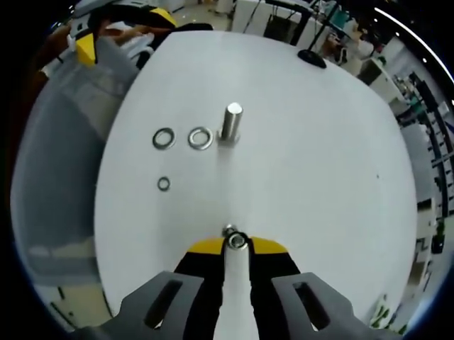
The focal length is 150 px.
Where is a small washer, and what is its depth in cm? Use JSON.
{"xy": [199, 130], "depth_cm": 21.0}
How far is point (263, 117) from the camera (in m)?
0.234
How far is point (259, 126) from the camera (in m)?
0.227
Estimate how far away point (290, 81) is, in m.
0.282
